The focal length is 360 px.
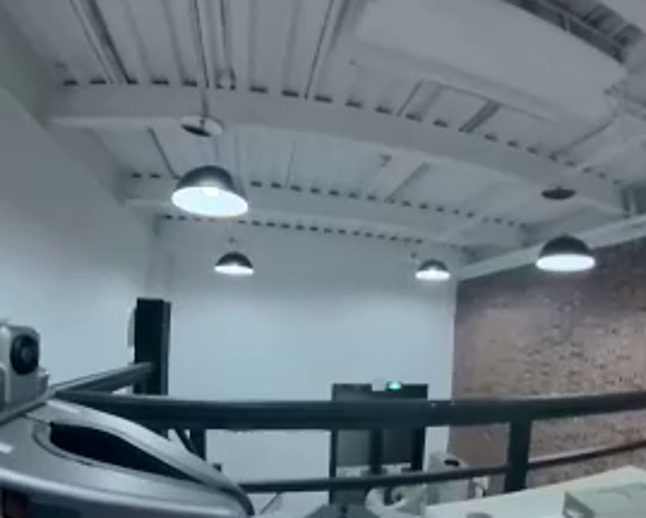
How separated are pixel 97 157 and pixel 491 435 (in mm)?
6666

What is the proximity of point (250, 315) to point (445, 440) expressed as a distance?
4525mm

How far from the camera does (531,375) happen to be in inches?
179.39

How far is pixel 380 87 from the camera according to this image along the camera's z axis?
2.657 m

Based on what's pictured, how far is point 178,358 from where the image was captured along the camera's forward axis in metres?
5.593

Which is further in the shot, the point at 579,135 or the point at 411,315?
the point at 411,315

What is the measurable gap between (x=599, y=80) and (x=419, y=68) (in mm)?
1045

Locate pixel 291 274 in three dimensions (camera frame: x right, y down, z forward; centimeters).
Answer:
(-53.7, 26.1, 622.0)

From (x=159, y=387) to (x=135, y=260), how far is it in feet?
12.444

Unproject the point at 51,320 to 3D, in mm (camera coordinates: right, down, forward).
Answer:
(-2426, 452, 2815)

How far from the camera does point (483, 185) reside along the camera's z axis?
13.413 feet

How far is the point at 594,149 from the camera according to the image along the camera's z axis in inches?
113.69

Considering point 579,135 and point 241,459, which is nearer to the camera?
point 579,135

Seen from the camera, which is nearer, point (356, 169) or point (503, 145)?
point (503, 145)

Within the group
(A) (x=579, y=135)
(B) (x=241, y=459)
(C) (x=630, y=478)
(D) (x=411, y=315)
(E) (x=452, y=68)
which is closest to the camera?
(C) (x=630, y=478)

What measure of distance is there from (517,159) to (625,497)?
3.204 metres

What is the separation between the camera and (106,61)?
2.329 meters

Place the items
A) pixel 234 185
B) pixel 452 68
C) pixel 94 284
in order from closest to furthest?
pixel 452 68
pixel 234 185
pixel 94 284

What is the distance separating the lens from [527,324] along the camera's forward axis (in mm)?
4885

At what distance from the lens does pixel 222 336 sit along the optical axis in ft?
19.067

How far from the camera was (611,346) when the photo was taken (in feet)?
11.050

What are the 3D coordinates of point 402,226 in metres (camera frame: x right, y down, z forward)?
(1.068, -0.456, 4.888)

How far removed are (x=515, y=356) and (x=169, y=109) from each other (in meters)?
5.416
